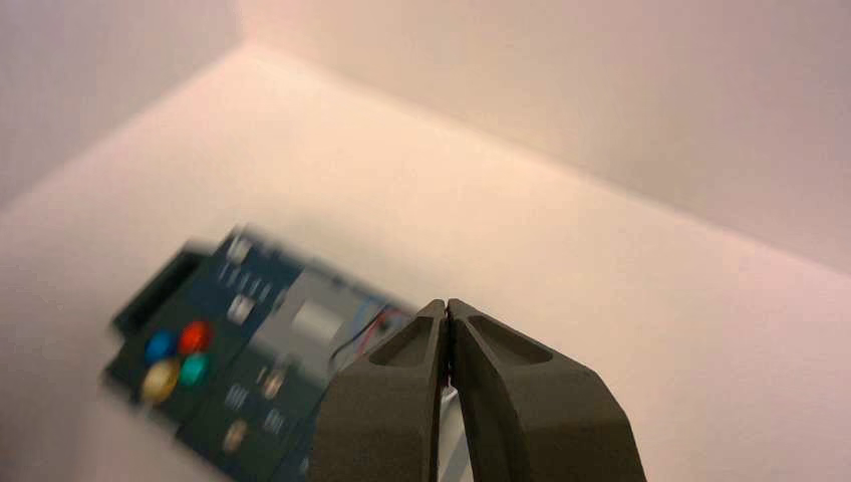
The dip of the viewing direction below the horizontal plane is 56°.
